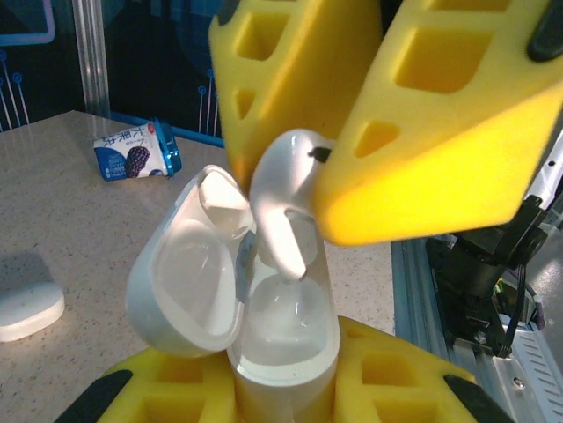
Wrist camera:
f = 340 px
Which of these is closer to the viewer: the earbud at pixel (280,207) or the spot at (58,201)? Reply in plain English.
It's the earbud at pixel (280,207).
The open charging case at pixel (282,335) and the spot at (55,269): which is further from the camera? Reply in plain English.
The spot at (55,269) lies farther out.
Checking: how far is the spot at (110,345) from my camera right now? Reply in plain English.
12.0 in, roughly.
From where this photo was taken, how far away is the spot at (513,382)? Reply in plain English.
The depth is 13.4 in.
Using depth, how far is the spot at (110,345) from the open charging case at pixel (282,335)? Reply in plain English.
11.9 in or so.
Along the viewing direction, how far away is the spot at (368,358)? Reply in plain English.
About 2.7 in from the camera.
